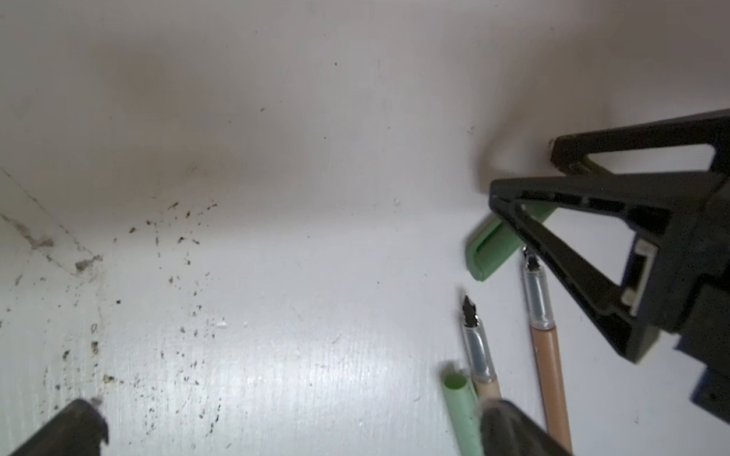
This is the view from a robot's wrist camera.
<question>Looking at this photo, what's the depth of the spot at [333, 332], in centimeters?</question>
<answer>About 18.9 centimeters.</answer>
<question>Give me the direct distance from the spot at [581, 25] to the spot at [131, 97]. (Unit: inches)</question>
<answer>About 9.2 inches.</answer>
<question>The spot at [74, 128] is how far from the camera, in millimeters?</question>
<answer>About 127 millimeters.</answer>
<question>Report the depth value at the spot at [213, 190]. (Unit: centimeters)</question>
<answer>About 15.4 centimeters.</answer>
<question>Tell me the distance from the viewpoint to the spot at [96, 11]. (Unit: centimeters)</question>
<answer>About 12.5 centimeters.</answer>
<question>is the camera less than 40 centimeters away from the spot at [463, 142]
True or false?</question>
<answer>True.</answer>
